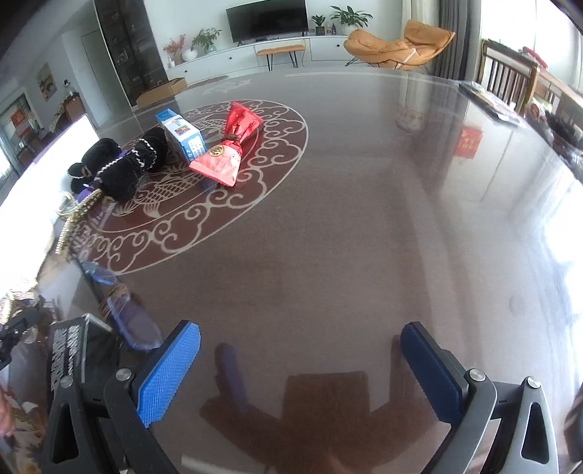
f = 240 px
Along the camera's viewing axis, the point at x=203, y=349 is 11.5 cm out.
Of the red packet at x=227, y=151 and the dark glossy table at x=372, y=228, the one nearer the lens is the dark glossy table.
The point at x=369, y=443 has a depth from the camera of 7.5 cm.
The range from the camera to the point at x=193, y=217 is 18.0 cm.
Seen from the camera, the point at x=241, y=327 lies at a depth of 12.1 cm.
